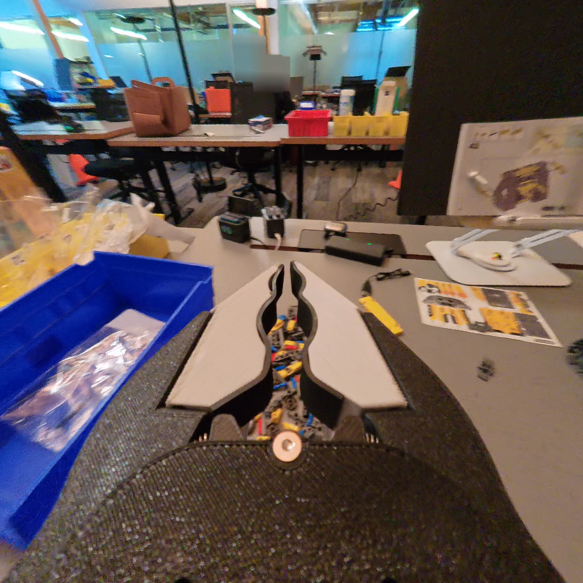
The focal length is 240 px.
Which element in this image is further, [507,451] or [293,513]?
[507,451]

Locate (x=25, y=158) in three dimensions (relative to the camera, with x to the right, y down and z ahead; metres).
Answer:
(-1.041, -0.522, 0.957)

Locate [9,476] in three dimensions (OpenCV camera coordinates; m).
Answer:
(-0.290, 0.190, 0.251)

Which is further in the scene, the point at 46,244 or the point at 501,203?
the point at 46,244

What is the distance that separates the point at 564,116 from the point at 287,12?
667.7 cm

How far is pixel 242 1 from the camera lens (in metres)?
4.444

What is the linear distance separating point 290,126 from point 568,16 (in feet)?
4.702

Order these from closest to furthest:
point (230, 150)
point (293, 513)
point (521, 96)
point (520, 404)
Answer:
point (293, 513) < point (520, 404) < point (521, 96) < point (230, 150)

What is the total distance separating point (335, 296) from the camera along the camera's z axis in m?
0.106

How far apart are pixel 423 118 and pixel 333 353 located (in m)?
0.424

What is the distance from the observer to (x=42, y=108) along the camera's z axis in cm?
334.8

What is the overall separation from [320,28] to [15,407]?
6.800m

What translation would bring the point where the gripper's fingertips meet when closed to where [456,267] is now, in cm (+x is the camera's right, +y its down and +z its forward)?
(34.6, -3.6, 36.2)

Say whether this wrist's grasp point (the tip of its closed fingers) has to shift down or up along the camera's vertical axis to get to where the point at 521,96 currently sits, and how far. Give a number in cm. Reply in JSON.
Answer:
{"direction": "up", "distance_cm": 25.1}

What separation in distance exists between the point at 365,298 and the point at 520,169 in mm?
290

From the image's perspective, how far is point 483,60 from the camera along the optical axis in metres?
0.327

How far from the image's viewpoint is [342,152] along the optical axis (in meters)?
1.584

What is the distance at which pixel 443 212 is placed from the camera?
1.264 feet

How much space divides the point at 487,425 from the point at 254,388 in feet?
1.133

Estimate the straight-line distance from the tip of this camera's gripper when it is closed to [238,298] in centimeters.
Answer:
5.6

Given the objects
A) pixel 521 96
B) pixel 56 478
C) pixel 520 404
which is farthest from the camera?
pixel 521 96

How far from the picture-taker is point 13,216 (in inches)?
17.74

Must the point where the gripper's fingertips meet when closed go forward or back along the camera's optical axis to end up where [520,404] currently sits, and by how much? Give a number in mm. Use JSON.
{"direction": "forward", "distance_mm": 148}

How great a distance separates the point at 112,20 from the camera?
4.489m

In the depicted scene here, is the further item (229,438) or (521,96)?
(521,96)

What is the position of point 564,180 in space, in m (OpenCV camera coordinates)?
(0.394, -0.160, 0.354)

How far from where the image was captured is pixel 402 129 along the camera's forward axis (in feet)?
4.729
